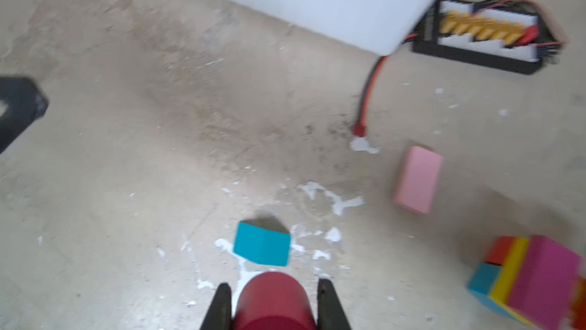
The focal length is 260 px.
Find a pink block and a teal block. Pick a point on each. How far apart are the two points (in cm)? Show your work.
Pink block: pixel (417, 183), depth ≈ 26.5 cm
Teal block: pixel (264, 246), depth ≈ 24.6 cm
Gap across the image ≈ 16.3 cm
Depth gap = 26.5 - 24.6 = 1.9 cm
Total distance = √(gap across the image² + depth gap²) = √(16.3² + 1.9²) = 16.4 cm
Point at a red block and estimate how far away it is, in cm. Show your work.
Position in the image: (502, 246)
Opposite edges: (492, 264), (508, 236)
Size in the image = √((508 - 492)² + (264 - 236)²) = 32 px
Actual size ≈ 3.0 cm
Distance from the camera = focal length · actual size / size in the image = 260 · 3.0 / 32 = 24.4 cm
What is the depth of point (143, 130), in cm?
30.5
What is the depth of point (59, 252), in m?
0.28
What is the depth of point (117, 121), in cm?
30.9
